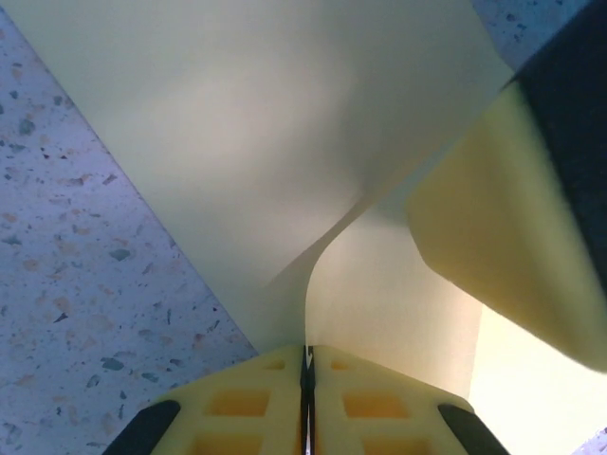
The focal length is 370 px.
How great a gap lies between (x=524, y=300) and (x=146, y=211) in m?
0.078

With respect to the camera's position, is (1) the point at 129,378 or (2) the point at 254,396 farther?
(1) the point at 129,378

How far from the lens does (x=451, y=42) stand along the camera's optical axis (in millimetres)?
95

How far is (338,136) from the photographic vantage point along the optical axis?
9.2 cm

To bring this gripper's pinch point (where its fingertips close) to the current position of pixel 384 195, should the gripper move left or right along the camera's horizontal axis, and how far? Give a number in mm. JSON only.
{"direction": "right", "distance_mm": 19}

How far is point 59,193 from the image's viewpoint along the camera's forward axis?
8.4cm

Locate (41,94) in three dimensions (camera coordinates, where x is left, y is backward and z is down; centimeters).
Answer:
(5.9, -8.3, -3.0)

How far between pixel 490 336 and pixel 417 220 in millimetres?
53

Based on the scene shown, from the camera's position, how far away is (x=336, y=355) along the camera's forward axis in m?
0.081

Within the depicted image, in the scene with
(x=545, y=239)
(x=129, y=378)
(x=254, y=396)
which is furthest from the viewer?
(x=129, y=378)

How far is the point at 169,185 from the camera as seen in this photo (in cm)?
8.7

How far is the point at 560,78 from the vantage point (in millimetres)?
36

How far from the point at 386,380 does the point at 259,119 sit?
0.210 ft

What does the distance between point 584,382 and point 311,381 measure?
8.8 centimetres

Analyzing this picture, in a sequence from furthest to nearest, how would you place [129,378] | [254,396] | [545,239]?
[129,378], [254,396], [545,239]

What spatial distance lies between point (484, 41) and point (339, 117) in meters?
0.044

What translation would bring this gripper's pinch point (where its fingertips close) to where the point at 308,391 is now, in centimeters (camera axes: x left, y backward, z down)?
(0.0, 2.0, -0.1)

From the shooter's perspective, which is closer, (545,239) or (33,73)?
(545,239)

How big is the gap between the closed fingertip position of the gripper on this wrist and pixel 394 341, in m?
0.023

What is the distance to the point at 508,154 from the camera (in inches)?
1.59

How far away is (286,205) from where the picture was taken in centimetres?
9.1

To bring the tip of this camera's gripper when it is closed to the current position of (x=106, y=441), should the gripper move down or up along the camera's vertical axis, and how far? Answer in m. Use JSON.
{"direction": "down", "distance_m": 0.018}

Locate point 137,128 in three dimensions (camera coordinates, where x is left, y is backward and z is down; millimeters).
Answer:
(39, -86, -23)

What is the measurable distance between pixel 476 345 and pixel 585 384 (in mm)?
37

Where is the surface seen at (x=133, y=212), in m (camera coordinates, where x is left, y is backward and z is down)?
(0.040, -0.087, -0.003)

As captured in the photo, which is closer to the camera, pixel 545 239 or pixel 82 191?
pixel 545 239

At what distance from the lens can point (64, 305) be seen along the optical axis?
0.086 metres
